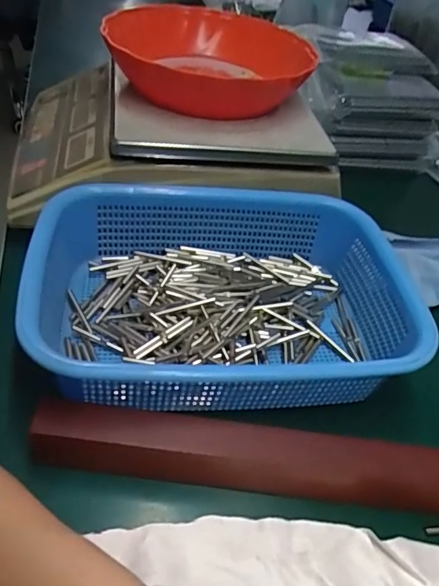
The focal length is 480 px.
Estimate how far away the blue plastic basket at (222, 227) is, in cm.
38.0
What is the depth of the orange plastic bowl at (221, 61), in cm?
50.4
